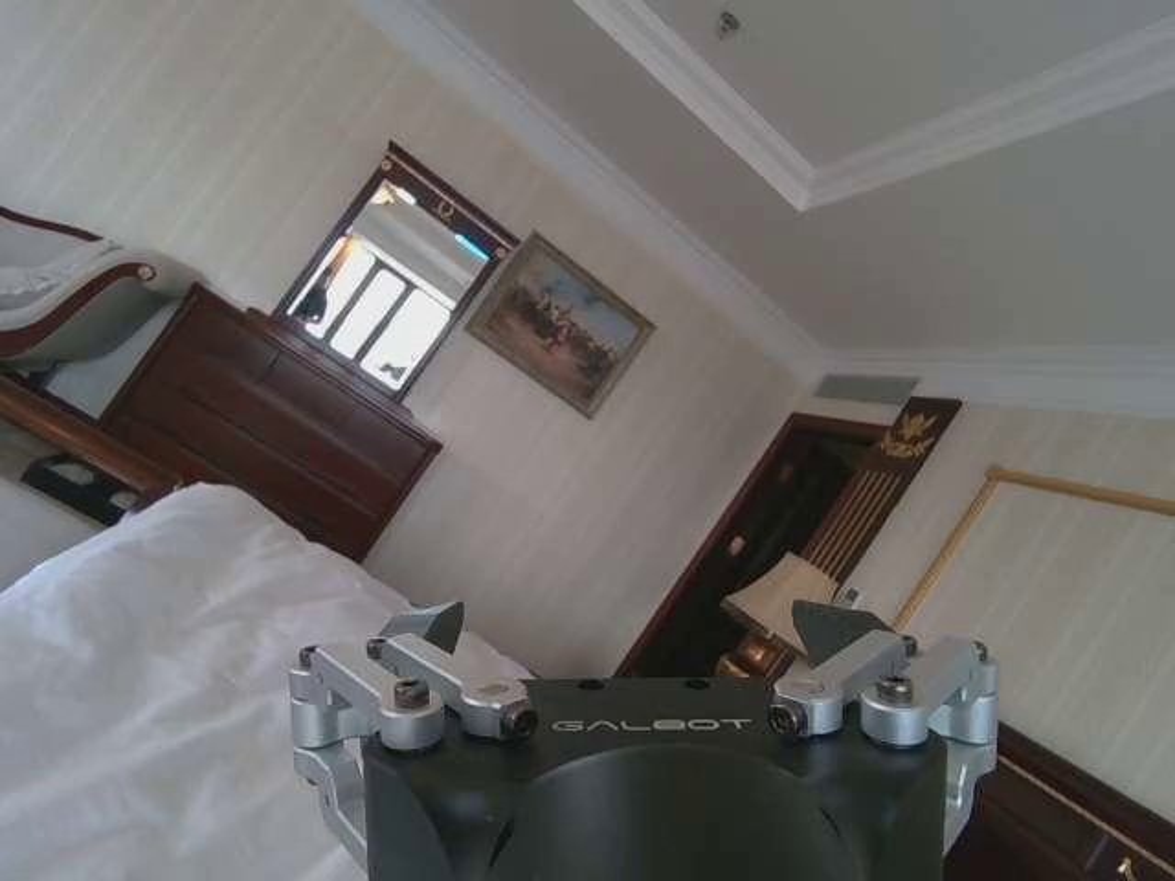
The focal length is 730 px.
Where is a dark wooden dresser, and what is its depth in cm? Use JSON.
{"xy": [234, 402], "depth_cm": 285.7}
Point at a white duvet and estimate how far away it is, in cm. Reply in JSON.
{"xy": [153, 641], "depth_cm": 85.5}
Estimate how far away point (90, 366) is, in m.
2.963
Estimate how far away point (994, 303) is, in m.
2.650
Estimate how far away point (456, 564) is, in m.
3.649
